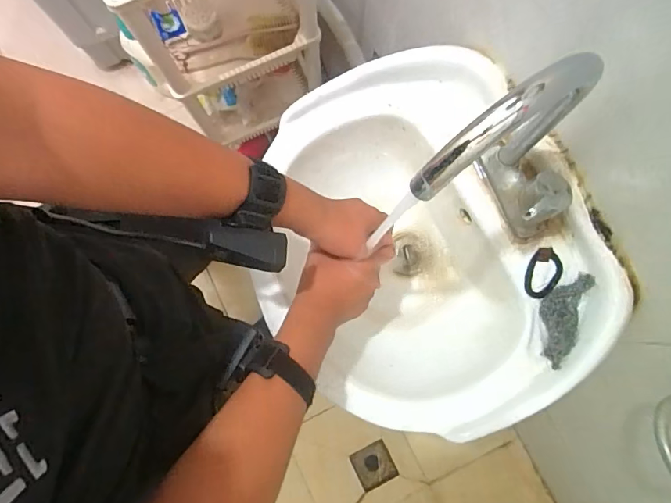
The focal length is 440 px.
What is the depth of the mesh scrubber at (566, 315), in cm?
51.3
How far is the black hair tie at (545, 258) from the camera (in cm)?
53.5
